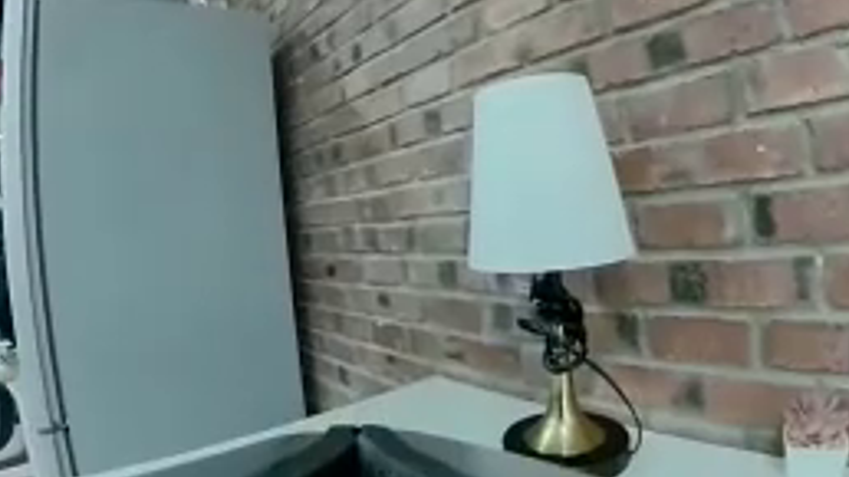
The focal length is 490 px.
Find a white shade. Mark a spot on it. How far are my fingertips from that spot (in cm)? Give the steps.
Where the fingertips would meet: at (330, 419), depth ≈ 10.7 cm
White shade: at (551, 208), depth ≈ 40.9 cm
Forward = object depth - fingertip depth = 40.9 - 10.7 = 30.2 cm
Right of the fingertips ≈ 17.0 cm
Down from the fingertips ≈ -3.4 cm
Total distance = sqrt(forward^2 + right^2 + down^2) = sqrt(30.2^2 + 17.0^2 + (-3.4)^2) = 34.8 cm
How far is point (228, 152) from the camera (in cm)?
101.5
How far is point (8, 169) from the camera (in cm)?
78.4
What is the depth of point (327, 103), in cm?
102.7
